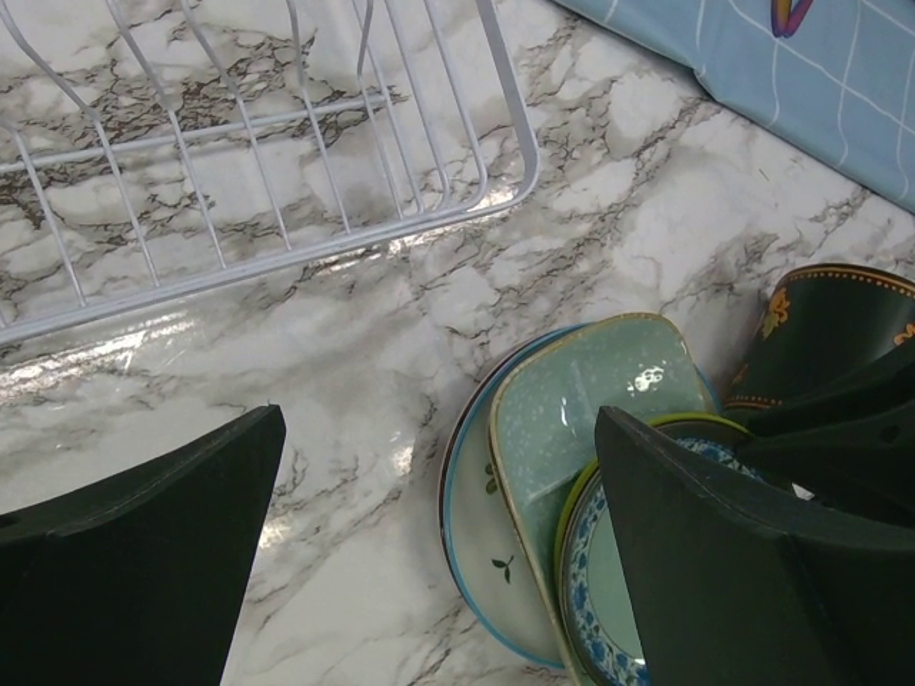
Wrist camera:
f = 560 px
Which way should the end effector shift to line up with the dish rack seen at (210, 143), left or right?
Looks like left.
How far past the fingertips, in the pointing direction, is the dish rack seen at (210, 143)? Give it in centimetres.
Still 17.5 cm.
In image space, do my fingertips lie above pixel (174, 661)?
Yes.
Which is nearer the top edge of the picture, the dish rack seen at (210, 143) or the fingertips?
The dish rack seen at (210, 143) is nearer the top of the picture than the fingertips.
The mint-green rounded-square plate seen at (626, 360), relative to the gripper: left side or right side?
For the mint-green rounded-square plate seen at (626, 360), it's right.
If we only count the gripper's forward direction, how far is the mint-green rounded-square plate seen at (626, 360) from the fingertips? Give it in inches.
4.5 in in the pointing direction.
